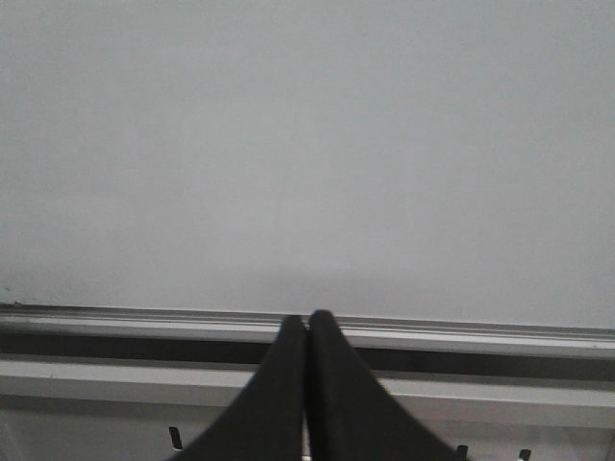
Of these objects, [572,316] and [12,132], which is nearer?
[12,132]

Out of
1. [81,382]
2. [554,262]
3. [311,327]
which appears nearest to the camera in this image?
[311,327]

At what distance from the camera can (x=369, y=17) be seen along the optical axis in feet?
0.67

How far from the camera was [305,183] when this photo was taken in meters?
0.24

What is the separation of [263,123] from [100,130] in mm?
83

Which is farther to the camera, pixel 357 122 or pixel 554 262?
pixel 554 262

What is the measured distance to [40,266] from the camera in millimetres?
277

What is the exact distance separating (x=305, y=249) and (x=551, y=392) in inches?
7.02

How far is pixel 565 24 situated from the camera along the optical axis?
19.9 centimetres

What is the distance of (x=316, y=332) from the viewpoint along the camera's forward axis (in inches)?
3.92

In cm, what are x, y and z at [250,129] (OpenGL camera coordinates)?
(-3.0, 4.4, -22.9)

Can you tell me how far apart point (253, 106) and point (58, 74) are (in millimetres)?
94

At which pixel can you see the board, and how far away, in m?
[307,143], 0.229 m

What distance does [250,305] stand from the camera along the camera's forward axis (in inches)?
10.78

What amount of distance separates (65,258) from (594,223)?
28.6 centimetres

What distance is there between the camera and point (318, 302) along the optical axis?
26.9cm

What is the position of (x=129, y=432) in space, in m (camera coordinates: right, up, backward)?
(-0.136, -0.159, -0.356)

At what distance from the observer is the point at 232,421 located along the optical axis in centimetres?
7.0
